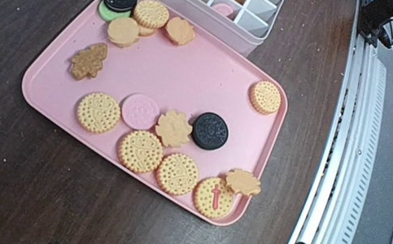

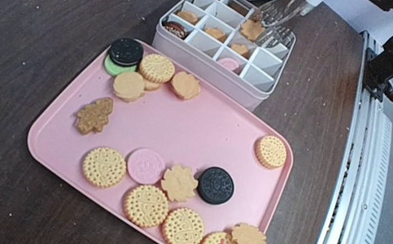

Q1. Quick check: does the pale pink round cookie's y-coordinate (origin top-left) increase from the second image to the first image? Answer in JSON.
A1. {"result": "no"}

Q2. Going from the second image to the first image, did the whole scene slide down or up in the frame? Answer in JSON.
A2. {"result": "up"}

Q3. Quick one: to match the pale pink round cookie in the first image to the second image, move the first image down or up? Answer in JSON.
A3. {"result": "down"}

